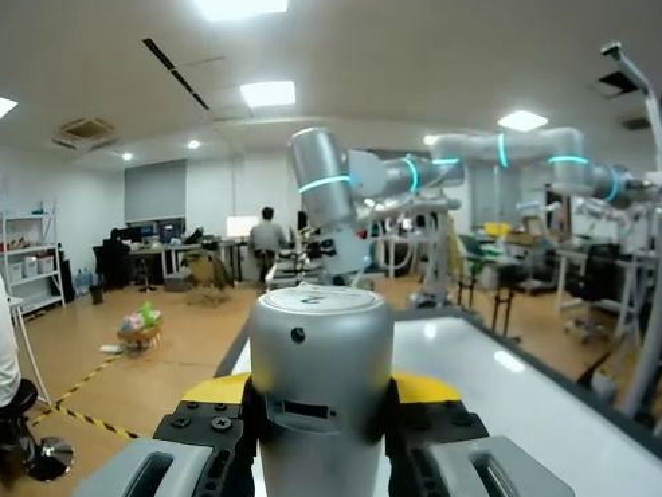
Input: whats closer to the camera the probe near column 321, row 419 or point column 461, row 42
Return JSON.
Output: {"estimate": "probe near column 321, row 419"}
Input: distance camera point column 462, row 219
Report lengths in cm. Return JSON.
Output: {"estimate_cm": 463}
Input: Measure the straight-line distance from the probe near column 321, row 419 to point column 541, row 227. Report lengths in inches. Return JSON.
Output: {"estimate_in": 182}
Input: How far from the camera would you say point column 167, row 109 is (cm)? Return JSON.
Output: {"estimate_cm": 286}
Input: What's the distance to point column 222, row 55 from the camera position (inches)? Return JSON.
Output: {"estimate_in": 79}
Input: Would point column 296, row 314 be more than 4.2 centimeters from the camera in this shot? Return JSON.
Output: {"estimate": true}
